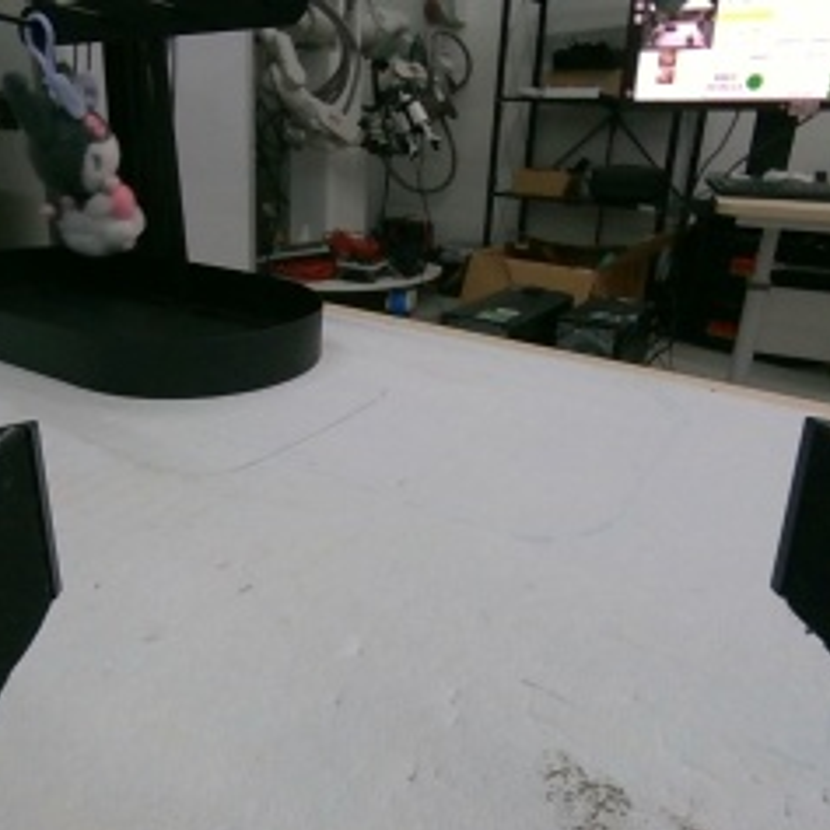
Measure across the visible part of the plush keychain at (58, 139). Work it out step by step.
True size: about 5.4 cm
Edges: (28, 150), (104, 123)
Size in the image = sqrt((104 - 28)^2 + (150 - 123)^2) = 81 px
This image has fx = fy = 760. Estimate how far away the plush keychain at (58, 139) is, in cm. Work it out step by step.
Depth = focal length * true size / size in the image = 760 * 5.4 / 81 = 50.7 cm
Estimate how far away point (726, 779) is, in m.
0.17
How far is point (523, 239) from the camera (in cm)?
330.4
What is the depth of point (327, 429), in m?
0.34
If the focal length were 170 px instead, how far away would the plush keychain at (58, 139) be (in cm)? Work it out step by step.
Depth = focal length * true size / size in the image = 170 * 5.4 / 81 = 11.3 cm
